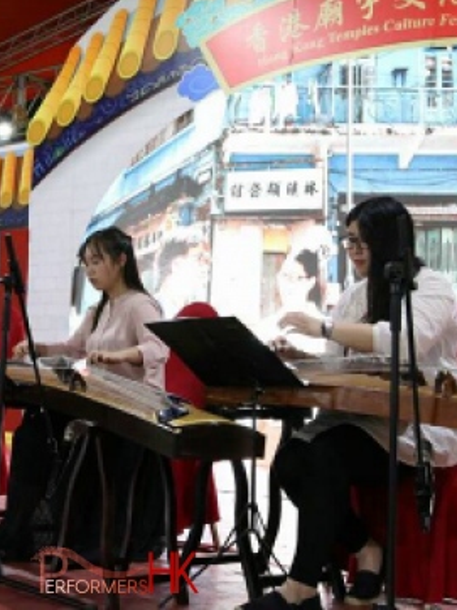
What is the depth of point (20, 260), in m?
3.104
